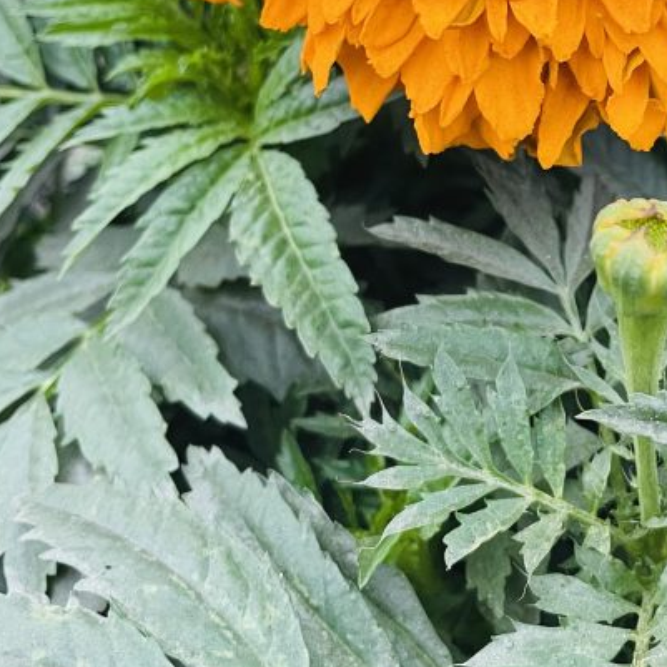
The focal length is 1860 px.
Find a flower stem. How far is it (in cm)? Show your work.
Location: (644, 385)
Edges: (641, 315), (649, 519)
Span in the image = sqrt((649 - 641)^2 + (519 - 315)^2) = 204 px
Actual span: about 2.3 cm
Depth = focal length * actual span / span in the image = 1860 * 2.3 / 204 = 21.0 cm
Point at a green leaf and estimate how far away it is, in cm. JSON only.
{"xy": [183, 586], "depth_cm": 21.1}
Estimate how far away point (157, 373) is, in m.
0.25
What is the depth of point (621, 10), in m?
0.22
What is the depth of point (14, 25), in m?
0.27
